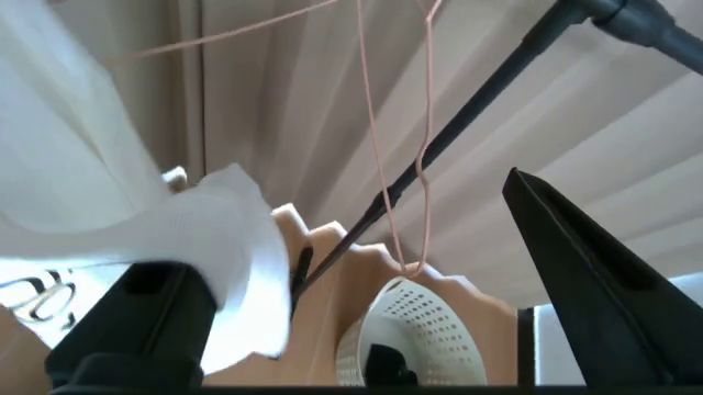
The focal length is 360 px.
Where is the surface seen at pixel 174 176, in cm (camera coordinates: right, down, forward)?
(-64.3, -8.3, 130.1)

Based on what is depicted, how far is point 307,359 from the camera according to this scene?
1.21 m

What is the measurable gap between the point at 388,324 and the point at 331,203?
1.681ft

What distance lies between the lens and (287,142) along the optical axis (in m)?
0.97

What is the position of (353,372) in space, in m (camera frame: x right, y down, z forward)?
(0.011, 0.476, 0.968)

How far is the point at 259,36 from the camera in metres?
0.74

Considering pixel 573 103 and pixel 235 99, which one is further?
pixel 235 99

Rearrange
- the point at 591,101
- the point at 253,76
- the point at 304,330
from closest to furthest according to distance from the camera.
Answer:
the point at 591,101 → the point at 253,76 → the point at 304,330

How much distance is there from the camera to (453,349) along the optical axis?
3.767 ft

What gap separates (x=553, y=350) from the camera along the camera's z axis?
1339mm

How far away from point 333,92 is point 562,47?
0.47m

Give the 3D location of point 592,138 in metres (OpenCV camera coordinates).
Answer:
(0.479, -0.118, 0.692)

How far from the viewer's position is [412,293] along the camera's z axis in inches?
44.67

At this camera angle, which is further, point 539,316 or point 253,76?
point 539,316

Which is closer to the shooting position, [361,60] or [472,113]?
[472,113]

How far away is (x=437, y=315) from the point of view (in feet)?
3.79

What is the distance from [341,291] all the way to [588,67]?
3.452 feet

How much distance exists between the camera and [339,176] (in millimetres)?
1032

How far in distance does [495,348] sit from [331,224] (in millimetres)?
857

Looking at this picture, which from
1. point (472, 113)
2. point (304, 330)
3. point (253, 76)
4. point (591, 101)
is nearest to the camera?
point (472, 113)

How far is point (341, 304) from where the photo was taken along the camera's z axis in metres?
1.33

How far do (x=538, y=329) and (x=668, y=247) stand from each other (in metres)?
0.66

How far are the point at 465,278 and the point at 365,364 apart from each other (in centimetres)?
55.3
